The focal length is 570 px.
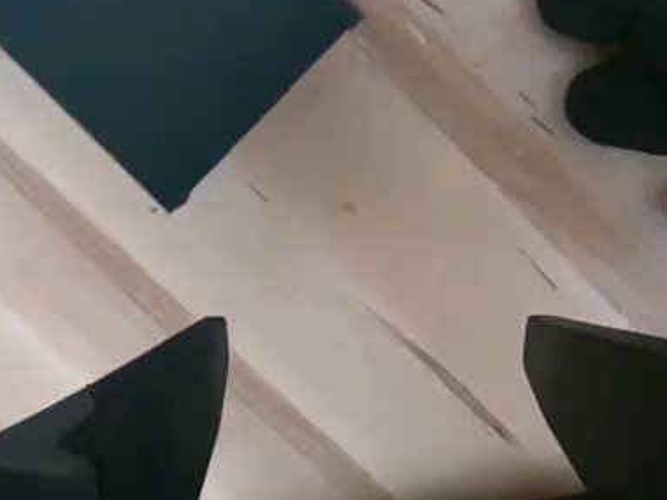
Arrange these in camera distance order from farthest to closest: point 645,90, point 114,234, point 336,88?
point 114,234
point 336,88
point 645,90

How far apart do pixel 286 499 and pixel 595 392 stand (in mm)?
131

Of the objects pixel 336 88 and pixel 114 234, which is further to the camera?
pixel 114 234

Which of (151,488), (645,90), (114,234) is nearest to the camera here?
(151,488)

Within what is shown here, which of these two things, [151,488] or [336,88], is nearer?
[151,488]

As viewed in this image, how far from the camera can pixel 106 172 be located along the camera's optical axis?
15.8 cm

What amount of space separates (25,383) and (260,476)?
0.084 metres

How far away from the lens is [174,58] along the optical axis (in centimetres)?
14.2

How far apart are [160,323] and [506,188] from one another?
108mm

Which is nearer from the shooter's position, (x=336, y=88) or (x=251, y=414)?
(x=336, y=88)

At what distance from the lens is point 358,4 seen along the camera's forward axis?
136mm

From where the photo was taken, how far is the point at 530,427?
0.168 metres

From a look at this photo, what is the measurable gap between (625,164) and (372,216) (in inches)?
2.52

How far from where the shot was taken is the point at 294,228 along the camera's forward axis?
0.157m

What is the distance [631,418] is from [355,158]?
3.62 inches

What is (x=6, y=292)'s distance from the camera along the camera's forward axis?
176 millimetres

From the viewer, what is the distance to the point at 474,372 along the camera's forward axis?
0.164 meters

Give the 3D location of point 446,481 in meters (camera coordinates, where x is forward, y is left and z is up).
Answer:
(0.177, -0.035, -0.072)

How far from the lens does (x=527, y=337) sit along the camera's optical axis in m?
0.110

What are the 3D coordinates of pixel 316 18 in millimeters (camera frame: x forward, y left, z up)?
(137, 4, 56)

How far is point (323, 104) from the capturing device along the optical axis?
5.70 inches

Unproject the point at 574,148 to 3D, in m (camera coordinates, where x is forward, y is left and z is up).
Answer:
(0.141, -0.060, 0.025)
